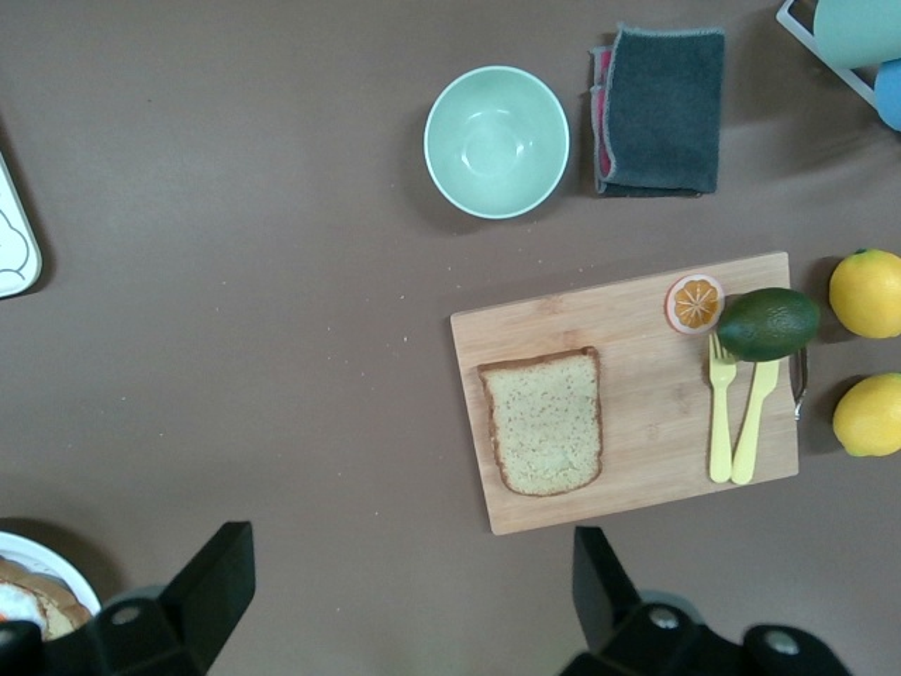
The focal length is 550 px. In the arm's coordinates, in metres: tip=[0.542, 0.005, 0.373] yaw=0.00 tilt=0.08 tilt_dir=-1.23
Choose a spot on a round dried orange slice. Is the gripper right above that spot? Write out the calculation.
Round dried orange slice: at (696, 299)
Going straight down, the gripper lands at: (428, 329)
Offset right in the picture ~ 0.254 m
Offset up in the picture ~ 0.028 m
Picture right, in the arm's axes = (cos(yaw), sin(yaw)) = (cos(0.00), sin(0.00)) = (1.000, 0.000)
Picture up, in the arm's axes = (-sin(yaw), cos(yaw)) = (0.000, 1.000)
Move = offset right * picture right + offset up * picture up = 0.254 * (1.000, 0.000) + 0.028 * (0.000, 1.000) = (0.254, 0.028) m
Target = tip + move = (0.542, 0.005) + (0.254, 0.028) = (0.796, 0.033) m
Length of the move = sqrt(0.254**2 + 0.028**2) = 0.256 m
Lined up (within 0.02 m)? 0.256 >= 0.02, so no
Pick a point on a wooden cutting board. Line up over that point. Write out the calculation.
Wooden cutting board: at (655, 390)
Going straight down, the gripper lands at: (428, 329)
Offset right in the picture ~ 0.223 m
Offset up in the picture ~ -0.064 m
Picture right, in the arm's axes = (cos(yaw), sin(yaw)) = (cos(0.00), sin(0.00)) = (1.000, 0.000)
Picture up, in the arm's axes = (-sin(yaw), cos(yaw)) = (0.000, 1.000)
Move = offset right * picture right + offset up * picture up = 0.223 * (1.000, 0.000) + (-0.064) * (0.000, 1.000) = (0.223, -0.064) m
Target = tip + move = (0.542, 0.005) + (0.223, -0.064) = (0.765, -0.059) m
Length of the move = sqrt(0.223**2 + (-0.064)**2) = 0.232 m
Already lined up (within 0.02 m)? 0.232 >= 0.02, so no
